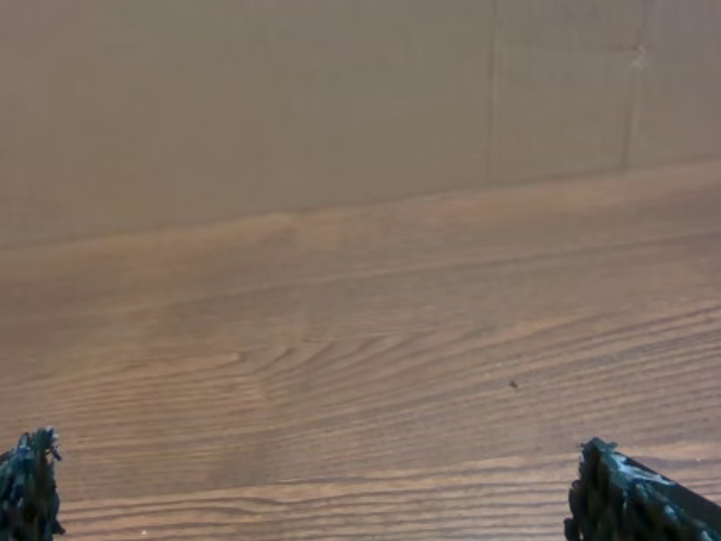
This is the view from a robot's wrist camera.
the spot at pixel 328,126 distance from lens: 576 mm
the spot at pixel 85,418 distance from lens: 357 mm
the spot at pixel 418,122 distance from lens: 581 mm
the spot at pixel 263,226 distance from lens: 593 mm
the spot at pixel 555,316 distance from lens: 405 mm
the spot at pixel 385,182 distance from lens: 610 mm
